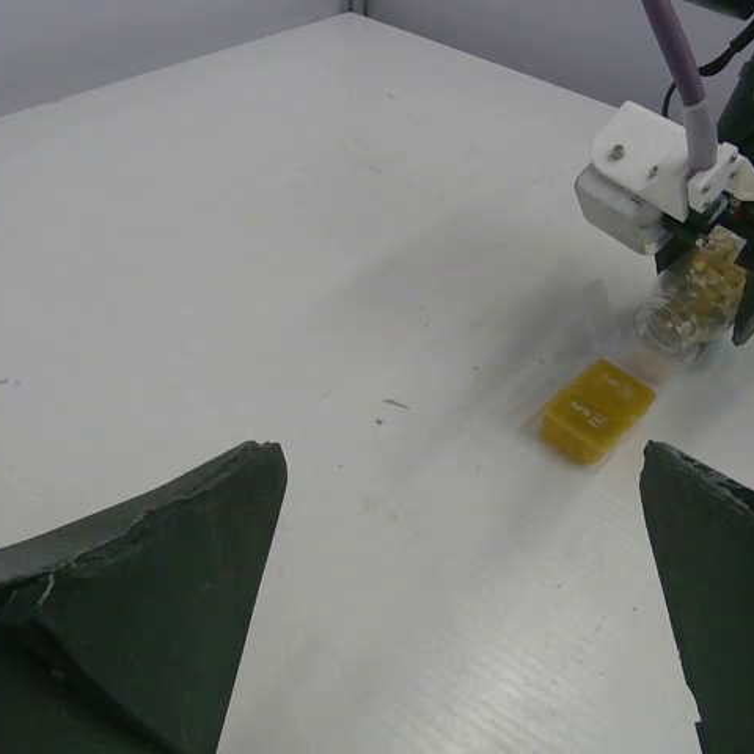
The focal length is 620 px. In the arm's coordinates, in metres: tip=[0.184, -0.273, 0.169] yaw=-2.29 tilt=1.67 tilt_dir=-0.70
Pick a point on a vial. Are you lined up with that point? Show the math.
Vial: at (680, 319)
Spot straight below the gripper: (421, 680)
Offset right in the image ≈ 0.133 m
Offset up in the image ≈ 0.182 m
Image right, in the arm's axes = (cos(yaw), sin(yaw)) = (cos(-2.29), sin(-2.29)) = (-0.659, -0.752)
Image up, in the arm's axes = (-sin(yaw), cos(yaw)) = (0.752, -0.659)
Move = offset right × image right + offset up × image up = 0.133 × (-0.659, -0.752) + 0.182 × (0.752, -0.659) = (0.049, -0.220) m
Goal = tip + move = (0.184, -0.273) + (0.049, -0.220) = (0.233, -0.493) m
Distance to move = √(0.049² + (-0.220)²) = 0.225 m
Lined up (within 0.02 m)? 0.225 ≥ 0.02, so no
